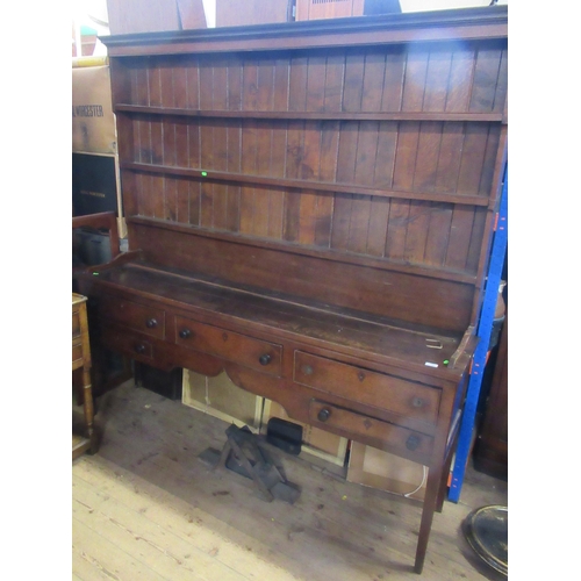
the small wooden stand length estimate - 2.2 feet
the antique oak dresser_width - 5.6 feet
max dimension of the wooden shelf at pixel <303, 114> - 5.0 feet
